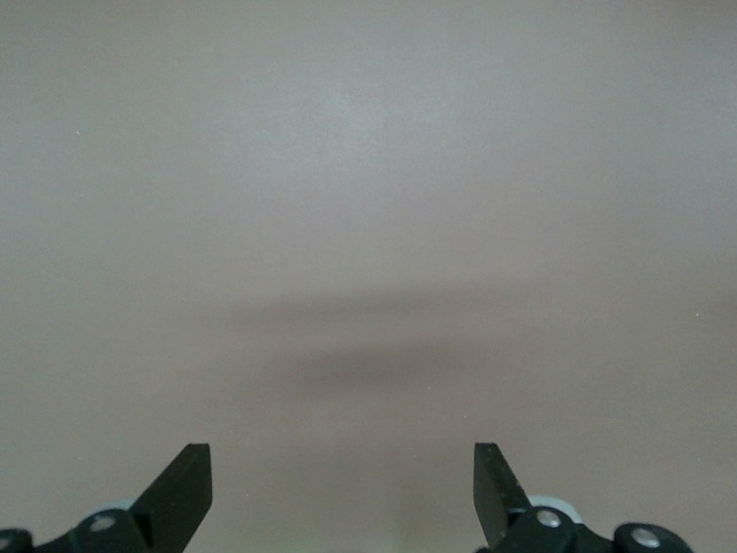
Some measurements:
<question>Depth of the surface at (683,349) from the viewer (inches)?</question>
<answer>24.2 inches</answer>
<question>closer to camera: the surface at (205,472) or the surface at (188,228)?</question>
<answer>The surface at (205,472)</answer>
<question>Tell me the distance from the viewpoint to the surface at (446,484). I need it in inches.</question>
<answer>25.6 inches</answer>
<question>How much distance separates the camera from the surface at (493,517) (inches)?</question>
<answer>5.1 inches</answer>
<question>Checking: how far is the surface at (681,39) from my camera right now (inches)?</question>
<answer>21.0 inches</answer>
